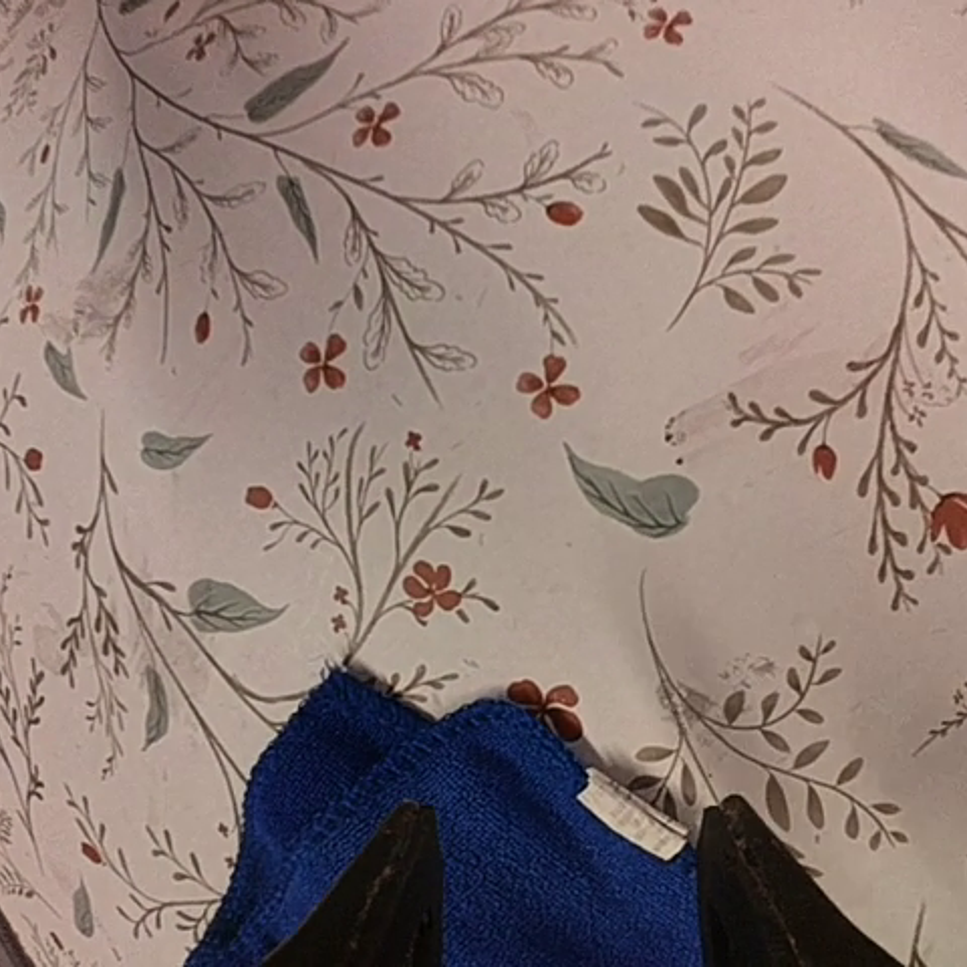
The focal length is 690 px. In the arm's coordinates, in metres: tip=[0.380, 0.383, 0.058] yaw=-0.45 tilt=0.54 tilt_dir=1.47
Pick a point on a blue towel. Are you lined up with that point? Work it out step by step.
Blue towel: at (544, 887)
Going straight down, the gripper lands at: (609, 744)
Offset right in the picture ≈ -0.012 m
Offset up in the picture ≈ -0.030 m
Picture right, in the arm's axes = (cos(yaw), sin(yaw)) = (cos(-0.45), sin(-0.45)) = (0.900, -0.435)
Picture up, in the arm's axes = (-sin(yaw), cos(yaw)) = (0.435, 0.900)
Move = offset right × picture right + offset up × picture up = -0.012 × (0.900, -0.435) + (-0.030) × (0.435, 0.900) = (-0.024, -0.022) m
Target = tip + move = (0.380, 0.383) + (-0.024, -0.022) = (0.356, 0.361) m
Distance to move = √((-0.024)² + (-0.022)²) = 0.033 m
Lined up (within 0.02 m)? 0.033 ≥ 0.02, so no
